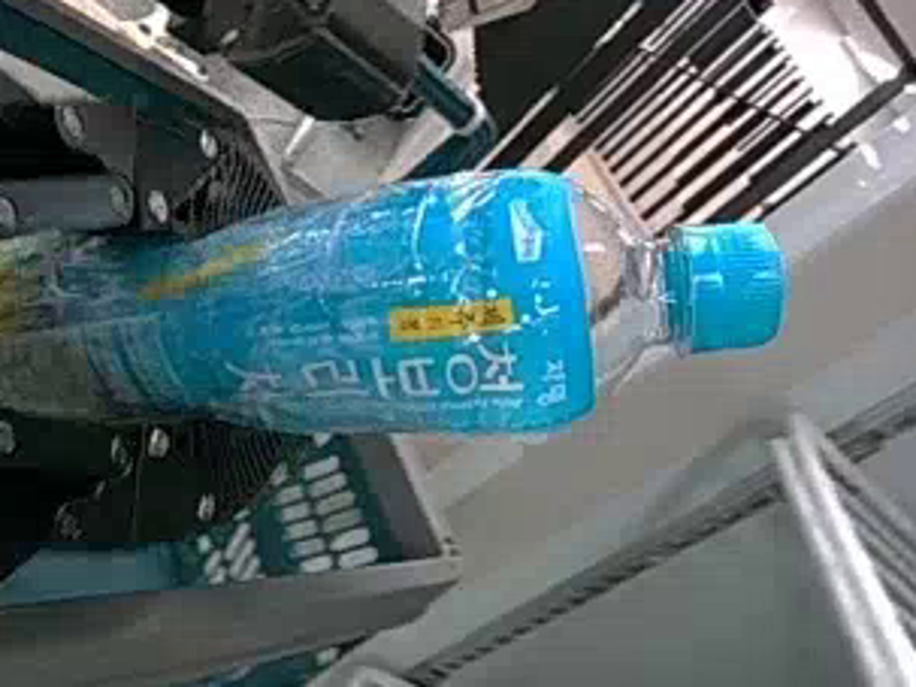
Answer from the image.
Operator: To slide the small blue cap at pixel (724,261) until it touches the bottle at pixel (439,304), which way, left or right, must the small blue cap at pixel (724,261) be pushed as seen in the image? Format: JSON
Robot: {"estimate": "left"}
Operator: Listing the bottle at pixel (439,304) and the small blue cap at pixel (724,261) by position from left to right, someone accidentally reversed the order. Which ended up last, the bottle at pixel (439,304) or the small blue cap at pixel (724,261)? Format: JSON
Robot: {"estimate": "the bottle"}
